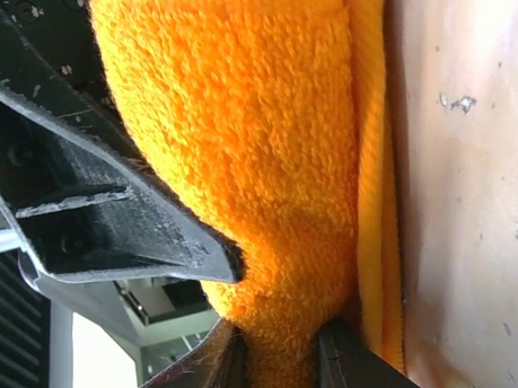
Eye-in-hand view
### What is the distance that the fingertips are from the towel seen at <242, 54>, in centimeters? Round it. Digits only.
8

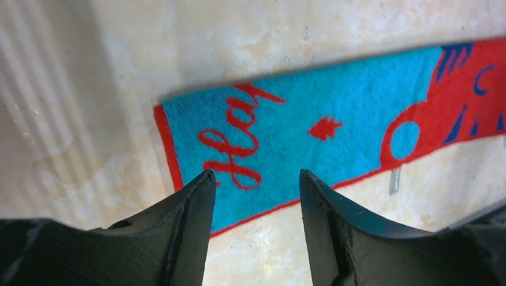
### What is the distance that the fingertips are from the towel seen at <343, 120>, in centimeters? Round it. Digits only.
12

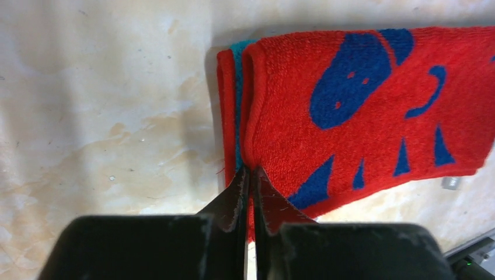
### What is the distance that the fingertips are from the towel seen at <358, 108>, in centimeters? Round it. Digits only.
8

